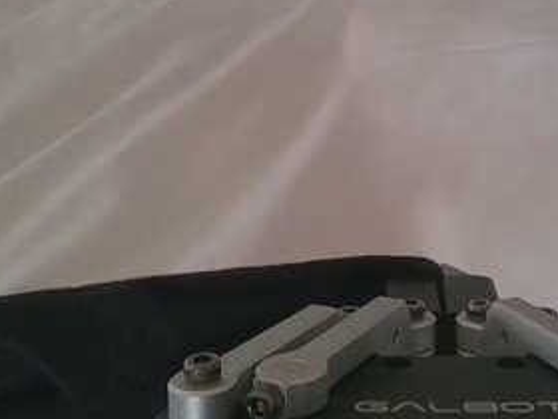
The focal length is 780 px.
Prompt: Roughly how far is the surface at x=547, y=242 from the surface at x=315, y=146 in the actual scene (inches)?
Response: 6.4 inches

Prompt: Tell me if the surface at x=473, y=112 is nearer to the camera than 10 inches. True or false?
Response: False

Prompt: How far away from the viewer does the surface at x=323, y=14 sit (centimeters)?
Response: 67.4 centimeters

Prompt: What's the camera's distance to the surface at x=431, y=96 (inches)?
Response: 20.1 inches

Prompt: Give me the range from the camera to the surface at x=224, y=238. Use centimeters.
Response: 42.1 centimeters

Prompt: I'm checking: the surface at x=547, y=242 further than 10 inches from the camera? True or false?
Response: True

